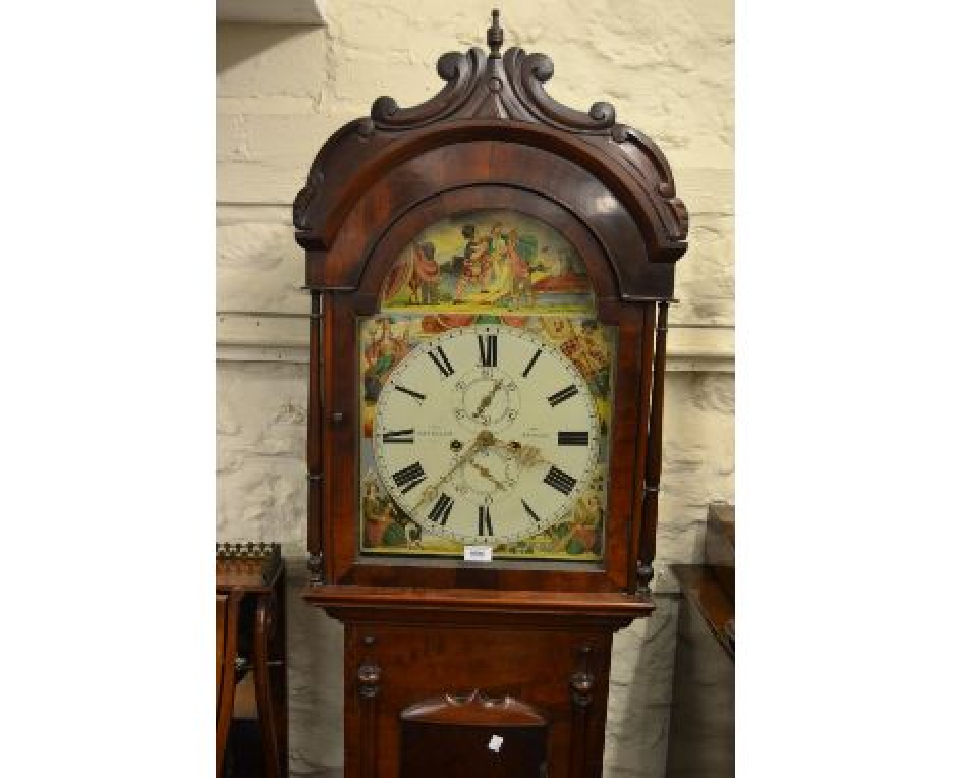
point column 512, row 165 distance from viewpoint: 1.40 meters
the painted clock dial at column 485, row 398 camera range: 1.45 meters
the carved surmount camera depth: 1.38 meters
the clock dial at column 485, row 434 camera range: 1.46 meters
